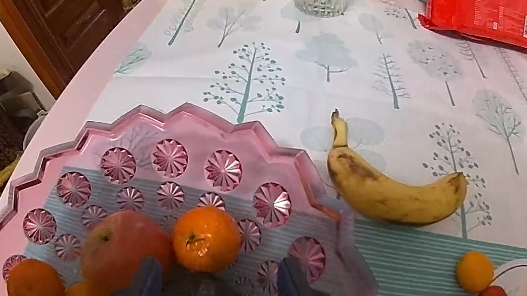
- To reach the small orange fruit at (207, 239), which way would the banana need to slide across the image, right or left?
A. right
B. left
- B
- Measured from the banana, is the small orange fruit at (207, 239) up or down in the camera frame?
A. down
B. up
- A
- If the fingers spread to 2cm, is the small orange fruit at (207, 239) too wide for them?
A. No
B. Yes
- B
